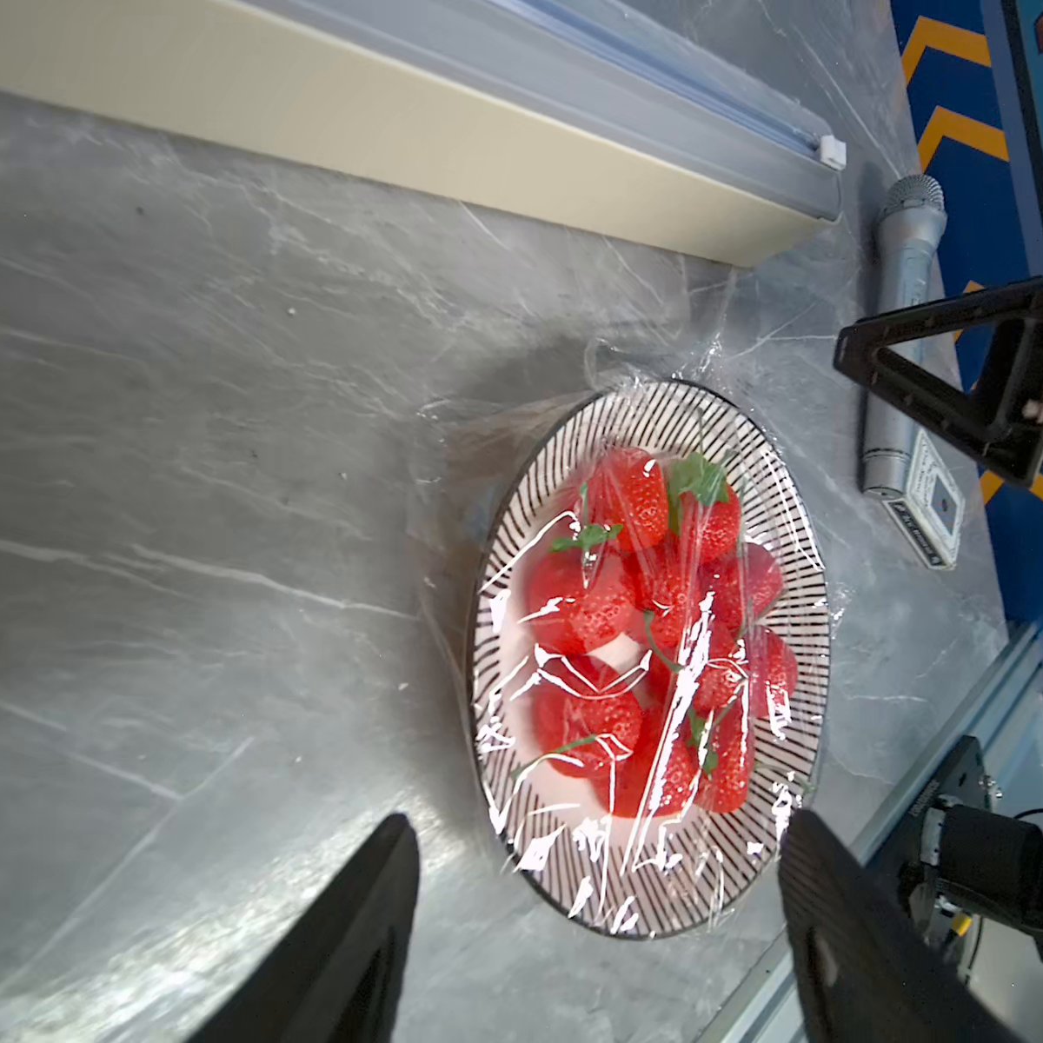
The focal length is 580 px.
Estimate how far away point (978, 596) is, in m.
0.52
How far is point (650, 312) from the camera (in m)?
0.29
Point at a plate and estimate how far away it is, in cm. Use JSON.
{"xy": [642, 878], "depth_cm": 21.5}
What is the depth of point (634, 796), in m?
0.22
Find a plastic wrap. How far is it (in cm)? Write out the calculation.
Pixel: (625, 577)
Edges: (590, 394), (686, 929)
Span in pixels = sqrt((686 - 590)^2 + (929 - 394)^2) = 544 px
True span ≈ 19.0 cm
Distance from the camera = focal length * true span / span in pixels = 580 * 19.0 / 544 = 20.3 cm
